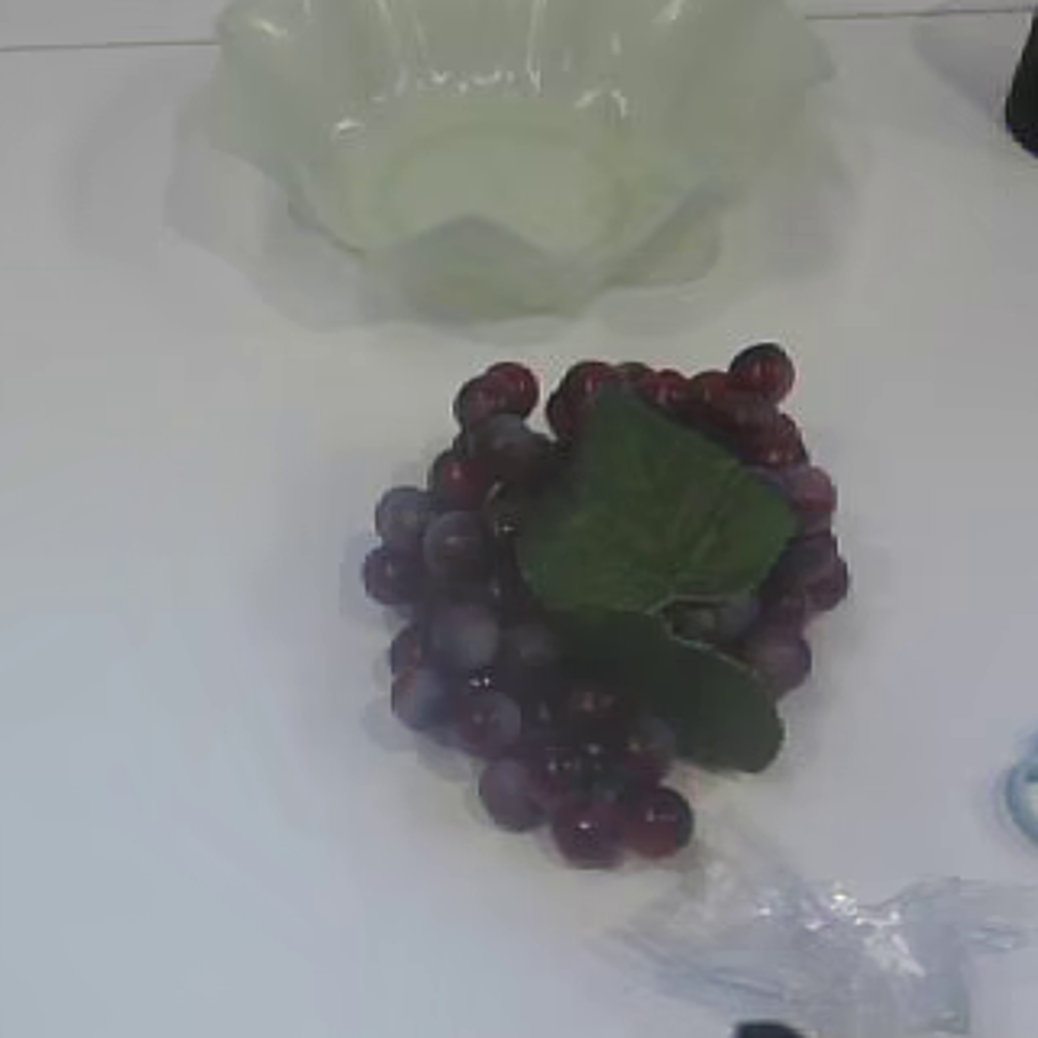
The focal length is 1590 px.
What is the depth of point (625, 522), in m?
0.402
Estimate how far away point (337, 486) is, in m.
0.506
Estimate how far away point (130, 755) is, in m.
0.442
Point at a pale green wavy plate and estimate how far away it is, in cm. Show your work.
Pixel: (509, 140)
Edges: (237, 158), (771, 158)
Size in pixels = 771 - 237 = 534 px
Real size ≈ 18.9 cm
Depth = focal length × real size / size in pixels = 1590 × 18.9 / 534 = 56.3 cm
